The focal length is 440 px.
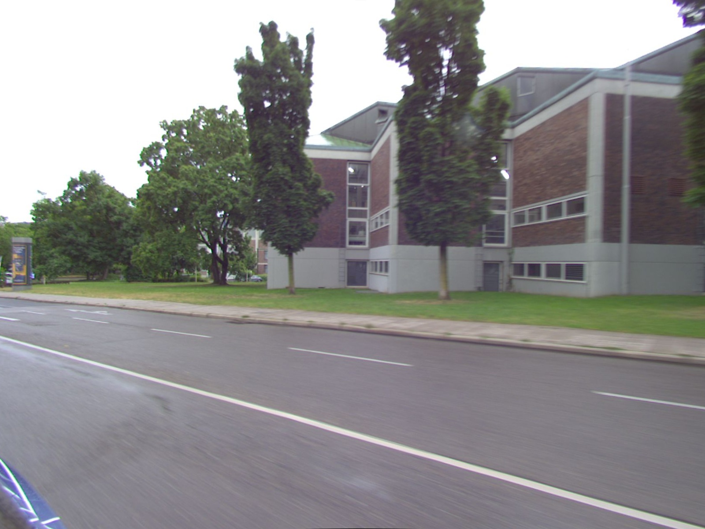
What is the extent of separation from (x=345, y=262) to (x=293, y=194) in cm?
926

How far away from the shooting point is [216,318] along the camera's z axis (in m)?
16.7

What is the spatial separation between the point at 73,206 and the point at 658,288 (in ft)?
191

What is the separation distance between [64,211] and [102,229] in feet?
13.7

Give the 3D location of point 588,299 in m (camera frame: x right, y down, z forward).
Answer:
(9.73, 1.43, 17.87)

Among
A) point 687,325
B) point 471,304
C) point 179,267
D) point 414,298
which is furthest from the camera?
point 179,267

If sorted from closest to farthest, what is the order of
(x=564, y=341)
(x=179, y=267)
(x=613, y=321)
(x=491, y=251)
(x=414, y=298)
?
(x=564, y=341), (x=613, y=321), (x=414, y=298), (x=491, y=251), (x=179, y=267)

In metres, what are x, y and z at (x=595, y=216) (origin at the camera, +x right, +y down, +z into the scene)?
(10.14, -1.92, 18.02)

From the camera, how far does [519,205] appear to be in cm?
2435

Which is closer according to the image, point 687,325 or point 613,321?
point 687,325

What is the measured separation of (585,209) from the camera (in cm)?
2183

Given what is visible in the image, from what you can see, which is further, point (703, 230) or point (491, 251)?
point (491, 251)

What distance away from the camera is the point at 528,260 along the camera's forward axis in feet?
76.3

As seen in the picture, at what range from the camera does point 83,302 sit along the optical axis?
27.6 metres

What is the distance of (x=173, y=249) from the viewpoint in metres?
35.4

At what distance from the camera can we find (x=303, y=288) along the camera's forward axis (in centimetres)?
3066

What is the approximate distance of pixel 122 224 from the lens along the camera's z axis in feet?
177

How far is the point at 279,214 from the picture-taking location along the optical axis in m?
23.5

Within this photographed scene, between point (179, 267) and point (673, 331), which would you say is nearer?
point (673, 331)

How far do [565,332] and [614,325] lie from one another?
1.56 meters

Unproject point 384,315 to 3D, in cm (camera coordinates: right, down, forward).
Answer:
(110, 169, 1500)

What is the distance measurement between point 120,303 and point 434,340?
20582 millimetres

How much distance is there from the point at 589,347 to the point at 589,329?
2367mm
